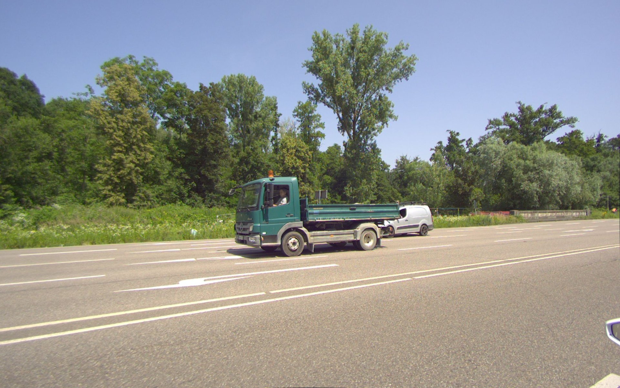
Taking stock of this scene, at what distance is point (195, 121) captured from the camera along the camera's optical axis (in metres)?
33.1

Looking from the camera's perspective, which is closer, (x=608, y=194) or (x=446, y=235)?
(x=446, y=235)

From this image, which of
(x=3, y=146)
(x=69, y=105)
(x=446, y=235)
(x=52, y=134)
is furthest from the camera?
(x=69, y=105)

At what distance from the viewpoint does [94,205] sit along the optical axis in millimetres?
27454

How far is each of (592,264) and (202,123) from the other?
32.8m

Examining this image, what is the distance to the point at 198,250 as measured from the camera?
11.8m

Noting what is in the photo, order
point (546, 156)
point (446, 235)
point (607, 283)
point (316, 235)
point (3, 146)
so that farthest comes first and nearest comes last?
point (546, 156) → point (3, 146) → point (446, 235) → point (316, 235) → point (607, 283)

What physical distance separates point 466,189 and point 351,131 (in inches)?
1080

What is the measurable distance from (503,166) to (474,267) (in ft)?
184

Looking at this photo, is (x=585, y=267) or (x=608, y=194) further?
(x=608, y=194)

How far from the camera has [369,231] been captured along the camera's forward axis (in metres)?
11.7

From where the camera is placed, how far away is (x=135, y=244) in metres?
14.7

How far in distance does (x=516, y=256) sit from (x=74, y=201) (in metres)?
34.5

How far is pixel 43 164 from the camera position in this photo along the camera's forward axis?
96.4 ft

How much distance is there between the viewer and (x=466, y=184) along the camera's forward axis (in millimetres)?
41313

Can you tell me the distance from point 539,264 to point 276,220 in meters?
7.05

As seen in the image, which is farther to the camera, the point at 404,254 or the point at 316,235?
the point at 316,235

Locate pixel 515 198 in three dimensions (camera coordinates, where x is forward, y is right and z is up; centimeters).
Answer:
(5332, 3406, -27)

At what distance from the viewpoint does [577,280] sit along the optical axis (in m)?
5.99

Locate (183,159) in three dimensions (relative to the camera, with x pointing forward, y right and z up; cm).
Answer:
(3393, -1375, 377)

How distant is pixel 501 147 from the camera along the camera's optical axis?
57.0 m

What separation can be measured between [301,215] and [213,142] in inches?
1046

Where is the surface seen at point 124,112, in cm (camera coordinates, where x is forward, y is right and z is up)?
(2861, -1690, 726)
